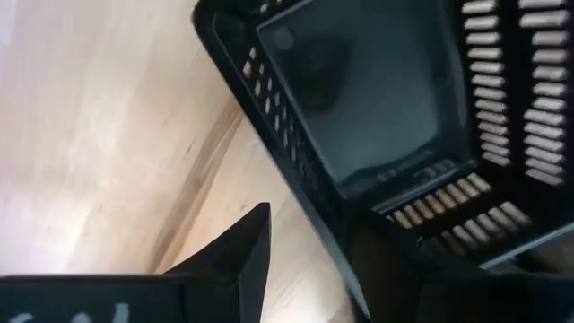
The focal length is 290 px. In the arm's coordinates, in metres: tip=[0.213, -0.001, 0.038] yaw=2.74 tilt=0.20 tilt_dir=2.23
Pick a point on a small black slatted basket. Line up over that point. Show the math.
Small black slatted basket: pixel (377, 99)
Going straight down, the gripper lands at: (300, 183)
Error right in the picture: about 0.050 m
Error up in the picture: about 0.026 m
Picture right, in the arm's axes = (cos(yaw), sin(yaw)) = (cos(2.74), sin(2.74)) = (-0.920, 0.391)
Picture up, in the arm's axes = (-sin(yaw), cos(yaw)) = (-0.391, -0.920)
Move = error right * picture right + error up * picture up = 0.050 * (-0.920, 0.391) + 0.026 * (-0.391, -0.920) = (-0.056, -0.004) m
Target = tip + move = (0.213, -0.001) + (-0.056, -0.004) = (0.157, -0.005) m
Length of the move = sqrt((-0.056)^2 + (-0.004)^2) = 0.056 m
Lined up before moving (within 0.02 m)? 0.056 >= 0.02, so no
